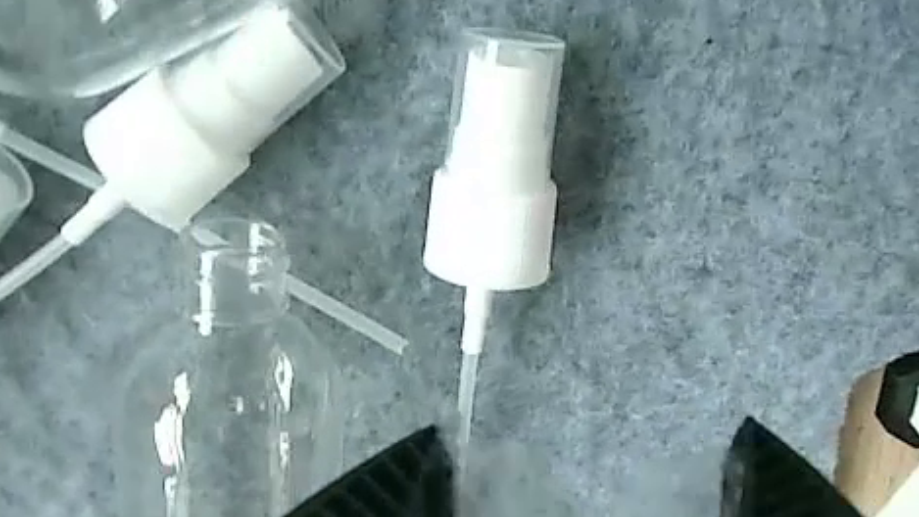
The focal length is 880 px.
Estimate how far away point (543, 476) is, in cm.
19.4
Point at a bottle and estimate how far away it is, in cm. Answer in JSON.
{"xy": [230, 420], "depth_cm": 19.0}
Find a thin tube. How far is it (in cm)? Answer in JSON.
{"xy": [42, 259], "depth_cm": 17.3}
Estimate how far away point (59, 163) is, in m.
0.168
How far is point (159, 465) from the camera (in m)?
0.197
